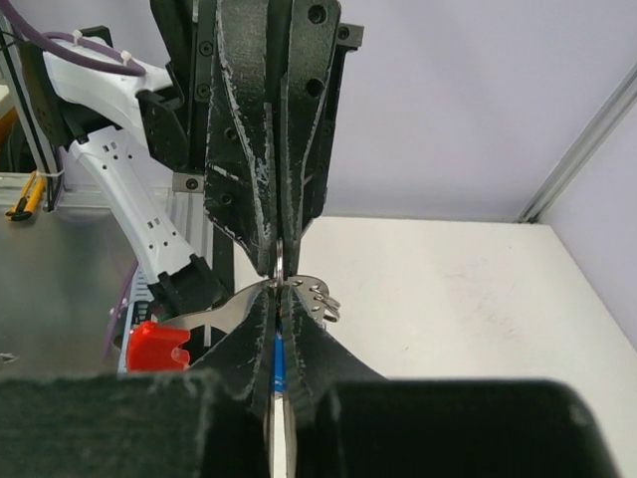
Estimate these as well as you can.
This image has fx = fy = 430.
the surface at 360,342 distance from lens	68.4 centimeters.
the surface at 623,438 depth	67.0 centimeters.
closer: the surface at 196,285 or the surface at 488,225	The surface at 196,285.
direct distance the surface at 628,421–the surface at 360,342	42.4 centimeters.
